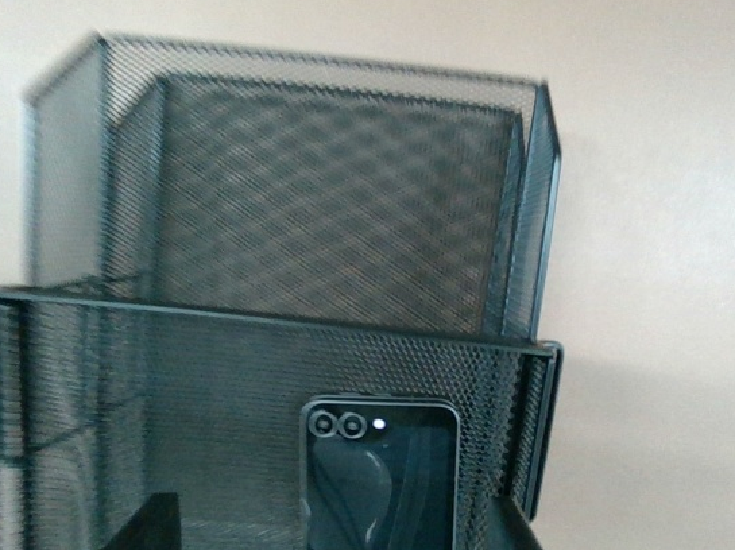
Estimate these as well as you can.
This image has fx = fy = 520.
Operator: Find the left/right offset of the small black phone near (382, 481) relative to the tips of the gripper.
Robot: right: 1.6 cm
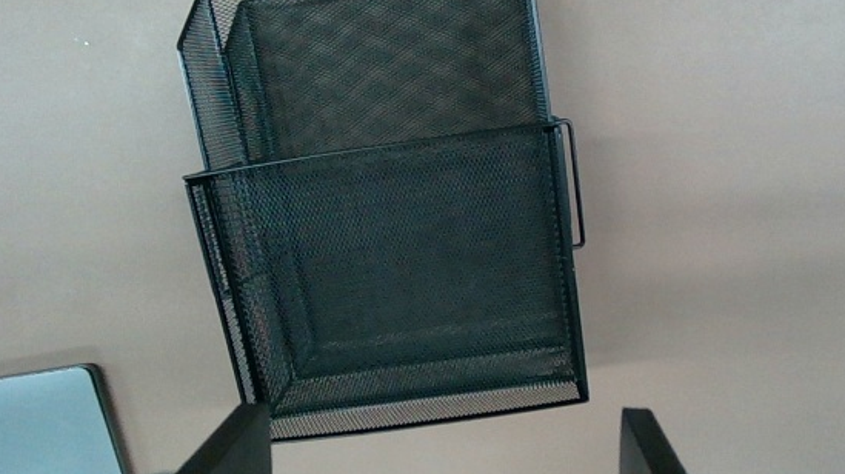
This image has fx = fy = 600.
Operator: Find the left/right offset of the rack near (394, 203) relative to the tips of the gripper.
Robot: left: 7.2 cm
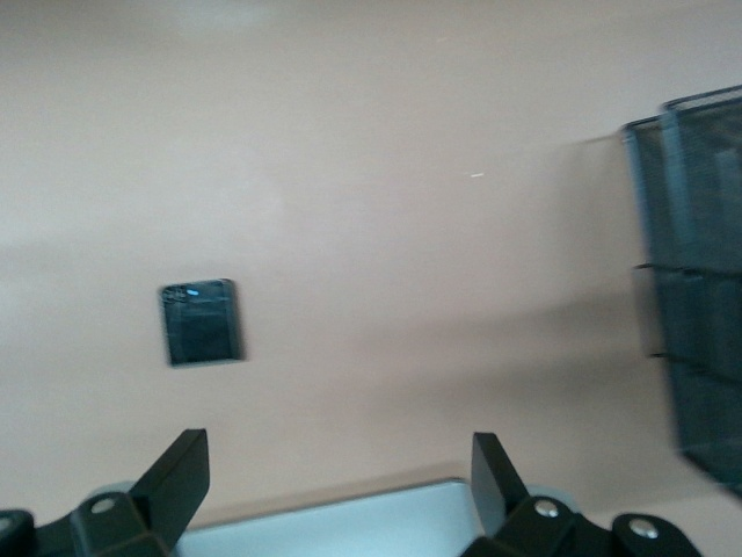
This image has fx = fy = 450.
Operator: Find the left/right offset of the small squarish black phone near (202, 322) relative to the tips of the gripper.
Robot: left: 16.0 cm
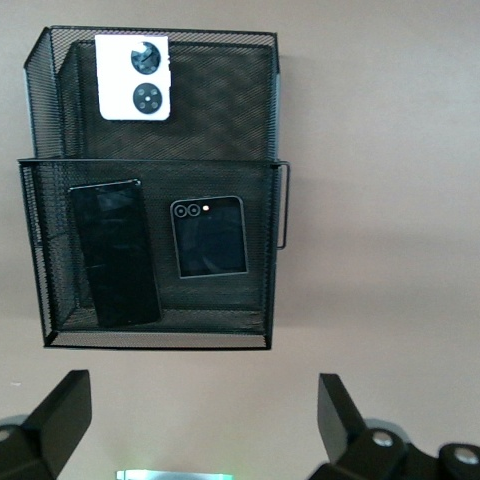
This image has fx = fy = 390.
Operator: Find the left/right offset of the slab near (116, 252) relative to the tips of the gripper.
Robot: left: 10.7 cm
